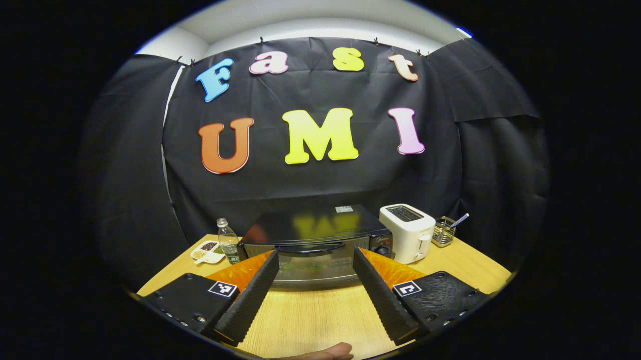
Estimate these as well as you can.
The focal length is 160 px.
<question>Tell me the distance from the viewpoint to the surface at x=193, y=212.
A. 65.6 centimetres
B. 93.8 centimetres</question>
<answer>A</answer>
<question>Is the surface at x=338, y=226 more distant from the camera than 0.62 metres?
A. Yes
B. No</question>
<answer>B</answer>
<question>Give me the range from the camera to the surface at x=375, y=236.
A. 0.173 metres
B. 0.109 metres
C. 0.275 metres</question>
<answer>C</answer>
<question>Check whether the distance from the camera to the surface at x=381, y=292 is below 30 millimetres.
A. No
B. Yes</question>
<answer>A</answer>
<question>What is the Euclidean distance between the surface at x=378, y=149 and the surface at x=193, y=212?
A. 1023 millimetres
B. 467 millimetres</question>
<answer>A</answer>
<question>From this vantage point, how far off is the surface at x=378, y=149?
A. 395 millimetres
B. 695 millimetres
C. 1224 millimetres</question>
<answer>B</answer>
